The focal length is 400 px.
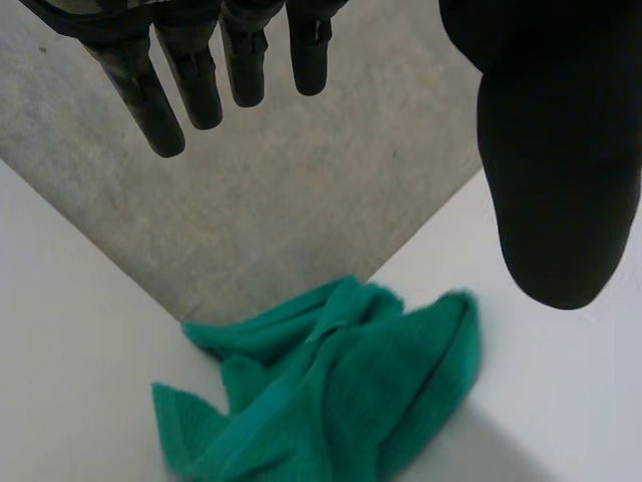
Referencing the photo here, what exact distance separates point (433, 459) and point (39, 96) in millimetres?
536

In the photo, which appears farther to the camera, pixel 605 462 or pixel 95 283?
pixel 95 283

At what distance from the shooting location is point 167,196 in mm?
487

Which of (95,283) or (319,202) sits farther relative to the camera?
(319,202)

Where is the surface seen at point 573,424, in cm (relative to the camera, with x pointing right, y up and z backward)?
(12.5, -9.0, -19.4)

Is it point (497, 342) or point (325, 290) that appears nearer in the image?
point (497, 342)

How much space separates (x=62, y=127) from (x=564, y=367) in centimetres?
54.0

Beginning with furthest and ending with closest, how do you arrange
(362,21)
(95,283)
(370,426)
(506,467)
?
(362,21) → (95,283) → (370,426) → (506,467)

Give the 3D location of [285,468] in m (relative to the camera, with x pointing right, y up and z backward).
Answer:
(-0.023, -0.138, -0.241)

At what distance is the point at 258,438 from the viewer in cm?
24.6

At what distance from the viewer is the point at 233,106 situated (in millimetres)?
489

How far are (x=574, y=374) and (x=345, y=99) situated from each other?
411 millimetres

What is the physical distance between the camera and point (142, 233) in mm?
488

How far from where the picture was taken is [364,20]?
50.6 cm

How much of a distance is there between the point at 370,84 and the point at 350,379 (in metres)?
0.388

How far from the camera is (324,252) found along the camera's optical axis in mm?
534

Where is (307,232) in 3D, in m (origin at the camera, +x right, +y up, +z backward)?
(-0.019, 0.016, -0.526)

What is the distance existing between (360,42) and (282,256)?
0.297 meters

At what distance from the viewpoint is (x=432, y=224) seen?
534 mm

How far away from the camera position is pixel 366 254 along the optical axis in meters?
0.545

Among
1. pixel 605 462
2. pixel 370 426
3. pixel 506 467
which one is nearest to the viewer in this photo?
pixel 605 462

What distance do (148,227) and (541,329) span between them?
43.4cm

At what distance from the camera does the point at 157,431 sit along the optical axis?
28.9 cm
